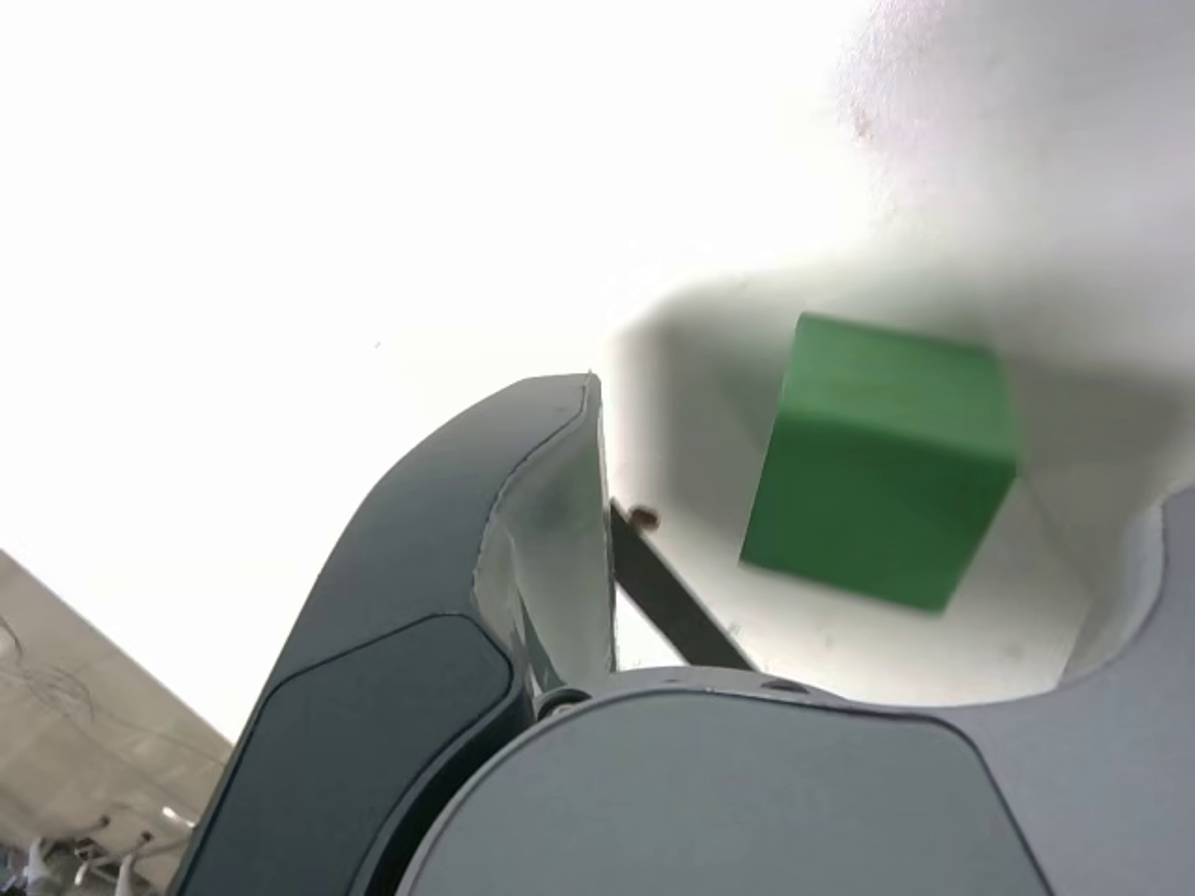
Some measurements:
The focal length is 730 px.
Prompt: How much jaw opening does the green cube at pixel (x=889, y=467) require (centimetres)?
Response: about 3.9 cm

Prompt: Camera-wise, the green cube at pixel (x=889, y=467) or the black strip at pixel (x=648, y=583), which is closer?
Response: the green cube

